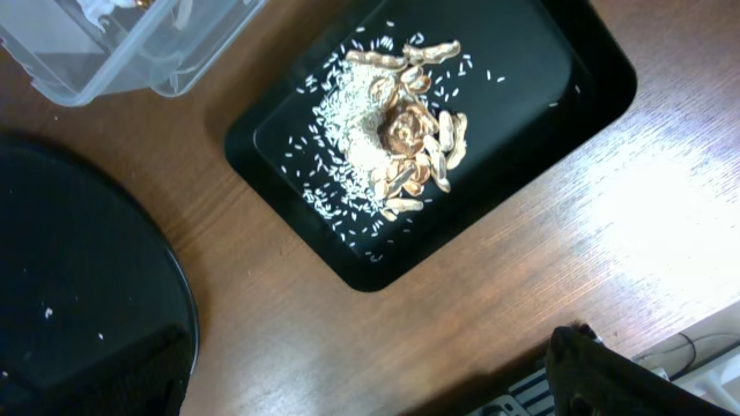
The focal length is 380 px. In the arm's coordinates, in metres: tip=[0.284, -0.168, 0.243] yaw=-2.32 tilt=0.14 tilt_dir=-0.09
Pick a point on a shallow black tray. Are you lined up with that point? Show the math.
Shallow black tray: pixel (538, 41)
Where the gripper would land: (393, 161)
Gap right in the picture ≈ 0.110 m
Gap up in the picture ≈ 0.097 m
Picture right, in the arm's axes = (cos(yaw), sin(yaw)) = (cos(-2.32), sin(-2.32)) = (-0.681, -0.732)
Picture up, in the arm's axes = (-sin(yaw), cos(yaw)) = (0.732, -0.681)
Move = gap right × picture right + gap up × picture up = 0.110 × (-0.681, -0.732) + 0.097 × (0.732, -0.681) = (-0.004, -0.147) m
Goal = tip + move = (0.284, -0.168) + (-0.004, -0.147) = (0.280, -0.315) m
Length of the move = √((-0.004)² + (-0.147)²) = 0.147 m
Lined up (within 0.02 m)? 0.147 ≥ 0.02, so no
